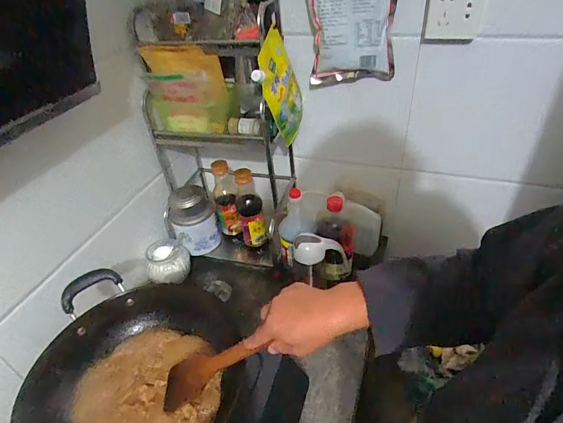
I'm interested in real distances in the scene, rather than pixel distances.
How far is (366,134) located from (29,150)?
753 millimetres

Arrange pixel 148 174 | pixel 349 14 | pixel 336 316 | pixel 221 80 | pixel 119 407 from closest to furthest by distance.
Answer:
pixel 336 316, pixel 119 407, pixel 349 14, pixel 221 80, pixel 148 174

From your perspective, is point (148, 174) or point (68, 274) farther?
point (148, 174)

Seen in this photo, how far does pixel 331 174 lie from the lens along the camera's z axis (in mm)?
988

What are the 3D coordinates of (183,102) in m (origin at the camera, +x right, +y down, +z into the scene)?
(-0.203, -0.226, 0.766)

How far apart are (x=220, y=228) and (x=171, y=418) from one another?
486 millimetres

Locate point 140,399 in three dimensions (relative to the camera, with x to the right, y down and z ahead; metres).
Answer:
(-0.224, 0.299, 0.586)

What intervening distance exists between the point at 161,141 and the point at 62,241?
31.4cm

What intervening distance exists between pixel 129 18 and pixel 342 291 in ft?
2.217

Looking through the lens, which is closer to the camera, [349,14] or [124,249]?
[349,14]

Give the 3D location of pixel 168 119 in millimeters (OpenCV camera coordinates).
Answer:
(-251, -204, 817)

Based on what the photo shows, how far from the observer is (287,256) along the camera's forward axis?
876 mm

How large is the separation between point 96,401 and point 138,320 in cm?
13.8

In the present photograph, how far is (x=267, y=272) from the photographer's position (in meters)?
0.907

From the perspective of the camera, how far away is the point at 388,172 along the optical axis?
2.914 ft

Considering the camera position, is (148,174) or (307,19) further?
(148,174)

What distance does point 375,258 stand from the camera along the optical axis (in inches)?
35.52

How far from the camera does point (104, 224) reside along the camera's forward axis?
2.877 feet

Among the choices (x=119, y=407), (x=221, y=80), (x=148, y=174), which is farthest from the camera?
(x=148, y=174)

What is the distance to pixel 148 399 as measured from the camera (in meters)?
0.585

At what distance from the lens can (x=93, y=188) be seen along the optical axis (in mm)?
845

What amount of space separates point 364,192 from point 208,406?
601 mm

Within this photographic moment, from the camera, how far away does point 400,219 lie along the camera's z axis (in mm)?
1001
